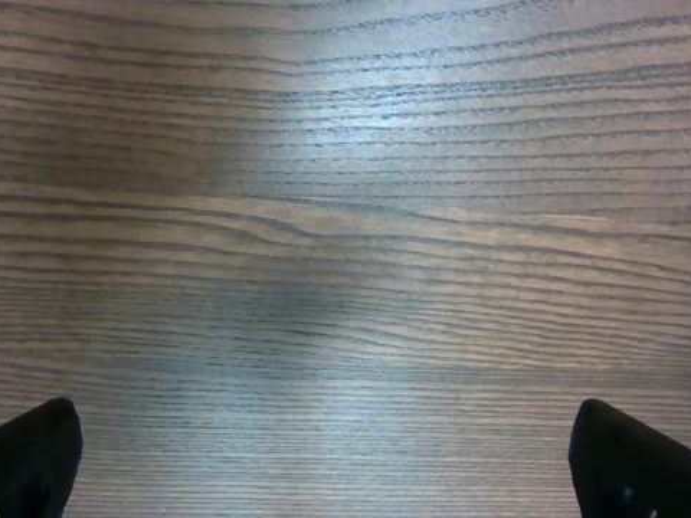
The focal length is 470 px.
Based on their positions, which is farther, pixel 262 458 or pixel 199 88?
pixel 262 458

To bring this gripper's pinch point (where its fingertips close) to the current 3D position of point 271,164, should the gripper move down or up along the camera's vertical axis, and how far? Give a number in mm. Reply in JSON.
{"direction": "up", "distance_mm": 71}

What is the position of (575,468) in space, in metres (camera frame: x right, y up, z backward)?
(0.042, -0.039, -0.088)

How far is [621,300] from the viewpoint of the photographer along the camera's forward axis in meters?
0.224

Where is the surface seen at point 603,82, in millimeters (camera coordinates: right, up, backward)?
(103, 70, -192)

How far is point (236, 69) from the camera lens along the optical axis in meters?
0.169

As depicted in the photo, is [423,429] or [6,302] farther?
[423,429]

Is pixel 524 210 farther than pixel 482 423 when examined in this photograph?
No

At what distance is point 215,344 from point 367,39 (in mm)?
137

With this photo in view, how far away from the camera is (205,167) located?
177 mm

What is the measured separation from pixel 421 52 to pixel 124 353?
171 millimetres

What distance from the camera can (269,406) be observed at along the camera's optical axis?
0.213 m

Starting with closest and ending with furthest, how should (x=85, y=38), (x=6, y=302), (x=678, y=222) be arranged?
1. (x=85, y=38)
2. (x=6, y=302)
3. (x=678, y=222)

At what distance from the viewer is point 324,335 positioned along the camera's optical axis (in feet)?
0.677

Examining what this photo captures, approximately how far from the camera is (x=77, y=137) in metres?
0.167

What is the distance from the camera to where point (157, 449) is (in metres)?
0.211

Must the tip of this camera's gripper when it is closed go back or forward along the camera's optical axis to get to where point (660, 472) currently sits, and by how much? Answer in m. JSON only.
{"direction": "back", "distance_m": 0.026}

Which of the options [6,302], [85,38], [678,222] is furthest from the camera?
[678,222]

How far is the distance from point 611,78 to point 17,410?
0.937ft

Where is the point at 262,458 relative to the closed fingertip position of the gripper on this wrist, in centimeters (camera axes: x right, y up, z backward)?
(-3.3, -6.2, -12.6)

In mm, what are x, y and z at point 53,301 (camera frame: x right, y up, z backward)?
(-119, -17, -183)

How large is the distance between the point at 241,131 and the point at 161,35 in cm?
4.3

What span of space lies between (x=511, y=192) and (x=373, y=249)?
62mm

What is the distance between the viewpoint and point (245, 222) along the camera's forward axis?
0.186 metres

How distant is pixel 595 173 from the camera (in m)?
0.203

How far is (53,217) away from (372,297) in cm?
13.2

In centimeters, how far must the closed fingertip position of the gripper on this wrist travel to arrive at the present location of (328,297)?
10.8
